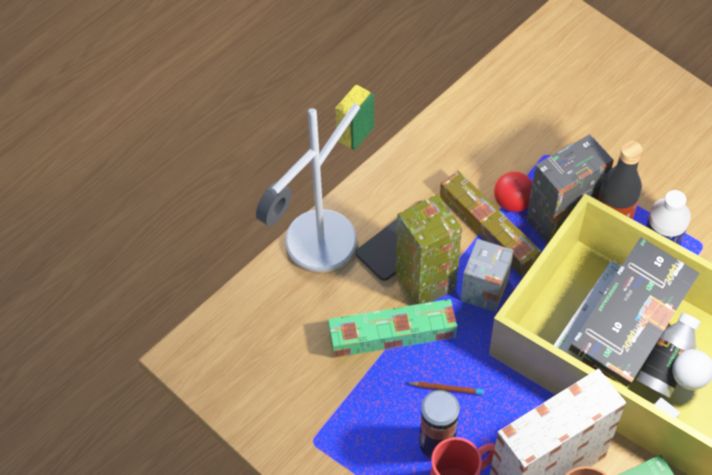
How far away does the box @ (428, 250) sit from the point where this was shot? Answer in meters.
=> about 2.00 meters
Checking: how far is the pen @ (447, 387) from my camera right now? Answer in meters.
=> about 2.07 meters
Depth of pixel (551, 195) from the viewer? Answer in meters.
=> about 2.10 meters
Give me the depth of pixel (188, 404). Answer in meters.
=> about 2.07 meters
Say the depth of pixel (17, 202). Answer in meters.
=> about 3.03 meters
